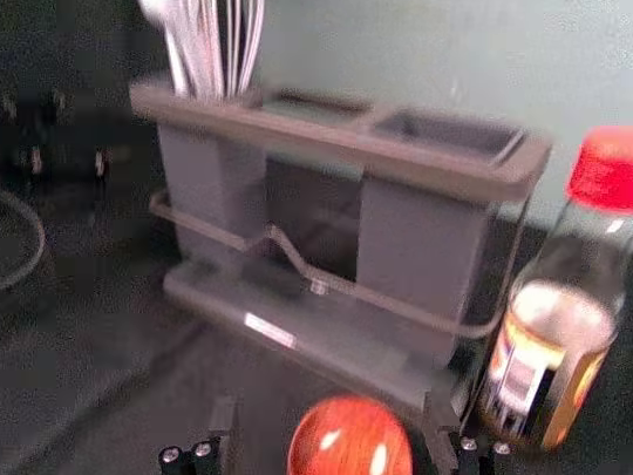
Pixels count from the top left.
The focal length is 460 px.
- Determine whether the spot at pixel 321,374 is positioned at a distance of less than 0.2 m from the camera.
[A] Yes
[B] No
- B
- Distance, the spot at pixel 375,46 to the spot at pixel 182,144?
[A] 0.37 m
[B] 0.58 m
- B
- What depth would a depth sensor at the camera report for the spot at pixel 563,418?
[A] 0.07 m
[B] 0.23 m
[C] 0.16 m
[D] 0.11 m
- B
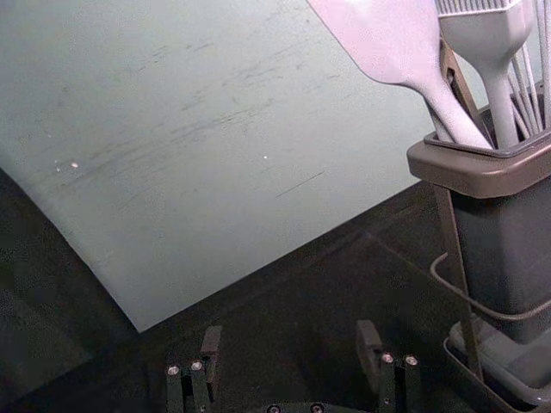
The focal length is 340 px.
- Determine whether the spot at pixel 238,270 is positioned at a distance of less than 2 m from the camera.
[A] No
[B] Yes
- B
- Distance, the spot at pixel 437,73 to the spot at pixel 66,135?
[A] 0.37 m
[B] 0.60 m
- B
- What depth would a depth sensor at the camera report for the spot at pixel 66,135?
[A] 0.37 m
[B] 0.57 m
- B
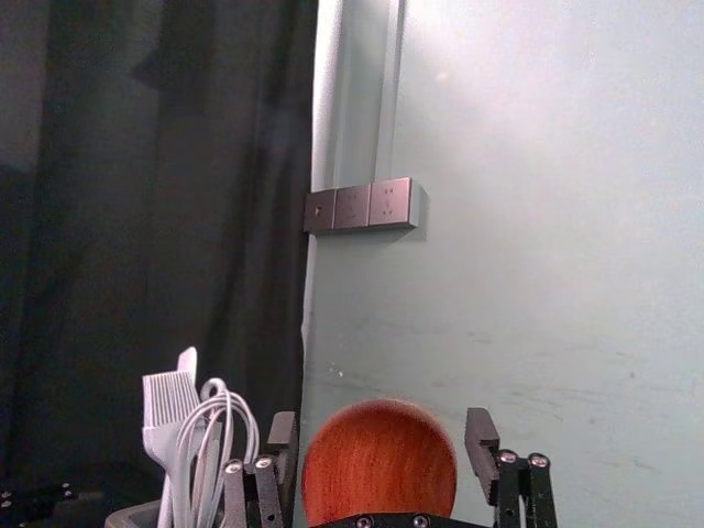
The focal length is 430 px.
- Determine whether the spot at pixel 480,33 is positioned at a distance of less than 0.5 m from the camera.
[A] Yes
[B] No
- B
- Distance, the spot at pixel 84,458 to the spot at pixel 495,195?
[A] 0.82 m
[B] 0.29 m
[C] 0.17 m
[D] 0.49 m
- A
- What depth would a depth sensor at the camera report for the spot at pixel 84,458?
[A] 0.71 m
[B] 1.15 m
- A
